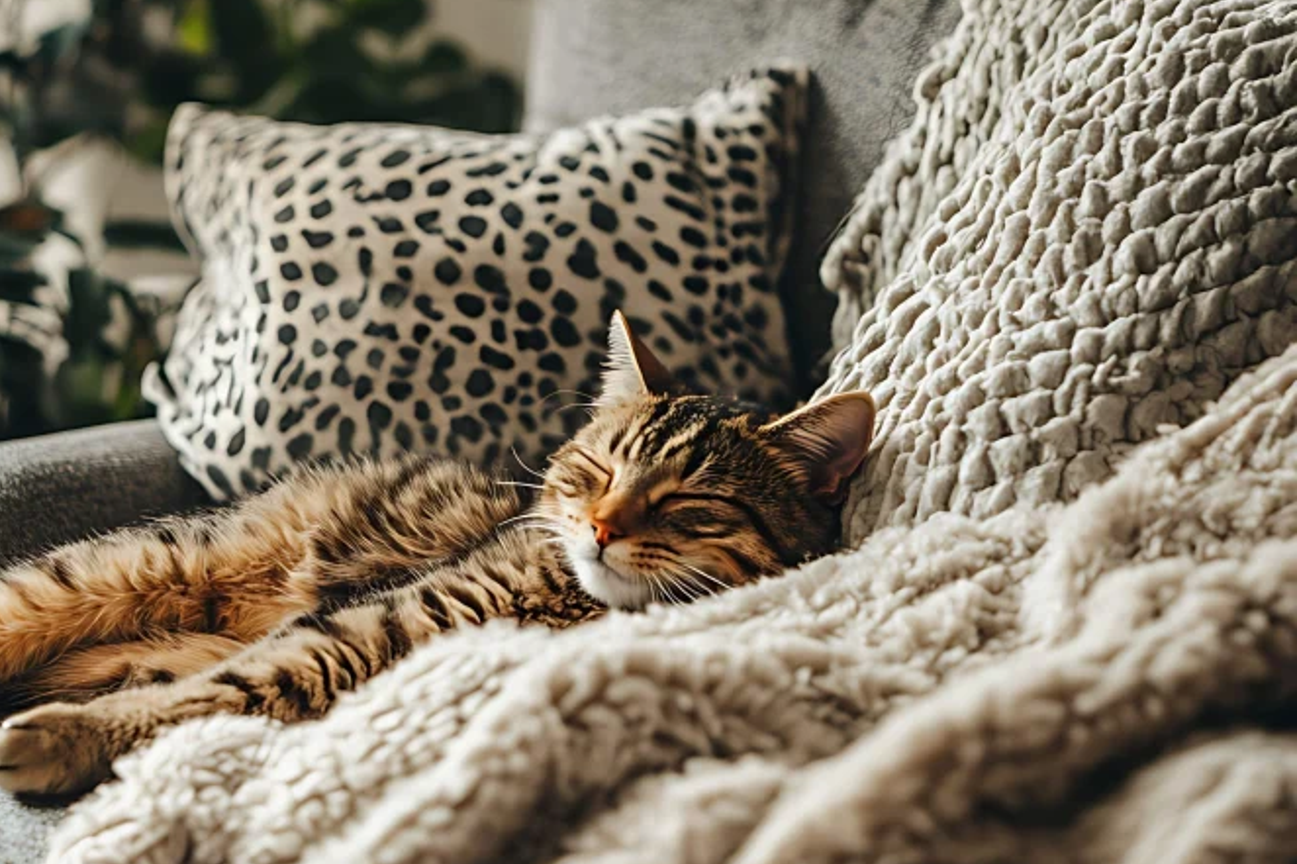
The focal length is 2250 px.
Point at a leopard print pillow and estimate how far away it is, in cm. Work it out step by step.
Pixel: (465, 279)
Endpoints: (177, 332), (782, 214)
Apparent size = √((782 - 177)² + (332 - 214)²) = 616 px
Physical size ≈ 41.0 cm
Distance = focal length × physical size / apparent size = 2250 × 41.0 / 616 = 149.8 cm
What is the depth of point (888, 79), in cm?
149.7
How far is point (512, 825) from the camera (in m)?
1.015
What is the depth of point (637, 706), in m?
1.031
